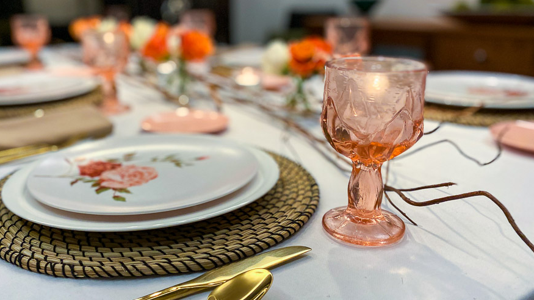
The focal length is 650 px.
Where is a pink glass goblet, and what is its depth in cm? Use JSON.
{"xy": [370, 138], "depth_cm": 59.6}
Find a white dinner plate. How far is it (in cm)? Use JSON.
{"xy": [144, 221], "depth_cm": 60.4}
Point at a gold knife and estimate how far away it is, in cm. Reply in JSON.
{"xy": [159, 299], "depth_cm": 52.3}
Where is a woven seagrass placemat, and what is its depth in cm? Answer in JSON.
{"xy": [149, 242], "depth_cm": 59.6}
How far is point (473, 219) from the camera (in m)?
0.645
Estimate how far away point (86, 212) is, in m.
0.597
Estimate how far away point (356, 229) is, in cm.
61.2
